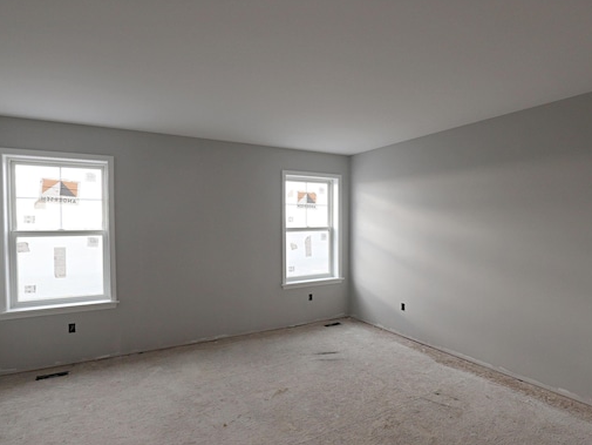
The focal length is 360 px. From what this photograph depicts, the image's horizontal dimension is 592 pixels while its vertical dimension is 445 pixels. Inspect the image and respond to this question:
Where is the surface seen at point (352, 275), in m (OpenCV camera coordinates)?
(0.87, 0.81, 5.56)

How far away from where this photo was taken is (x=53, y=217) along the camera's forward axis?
3860 mm

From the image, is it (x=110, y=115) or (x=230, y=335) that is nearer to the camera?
(x=110, y=115)

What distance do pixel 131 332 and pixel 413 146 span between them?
3965 mm

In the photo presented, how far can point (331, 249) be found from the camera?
5.60m

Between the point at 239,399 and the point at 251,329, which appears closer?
the point at 239,399

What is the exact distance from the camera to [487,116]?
140 inches

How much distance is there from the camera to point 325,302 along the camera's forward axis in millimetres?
5407

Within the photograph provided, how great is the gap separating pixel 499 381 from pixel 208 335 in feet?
10.6

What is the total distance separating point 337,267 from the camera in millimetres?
5566

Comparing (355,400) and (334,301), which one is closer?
(355,400)

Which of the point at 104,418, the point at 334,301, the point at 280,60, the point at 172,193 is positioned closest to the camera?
the point at 280,60

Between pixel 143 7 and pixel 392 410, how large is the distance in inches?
121

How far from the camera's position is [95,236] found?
403 cm

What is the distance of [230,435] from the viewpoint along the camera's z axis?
8.30 ft

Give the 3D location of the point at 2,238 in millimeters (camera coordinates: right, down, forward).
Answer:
(-2817, 160, 3591)

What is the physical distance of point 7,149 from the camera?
3.56 meters

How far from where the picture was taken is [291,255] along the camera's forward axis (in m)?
5.27

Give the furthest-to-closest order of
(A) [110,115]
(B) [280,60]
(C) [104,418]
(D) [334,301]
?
(D) [334,301] → (A) [110,115] → (C) [104,418] → (B) [280,60]

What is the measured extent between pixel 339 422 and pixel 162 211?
2.94m

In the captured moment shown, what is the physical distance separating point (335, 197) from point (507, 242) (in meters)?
2.61

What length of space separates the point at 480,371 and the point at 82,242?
14.2 feet

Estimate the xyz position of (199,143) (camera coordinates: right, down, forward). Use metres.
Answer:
(-1.17, -0.96, 4.49)
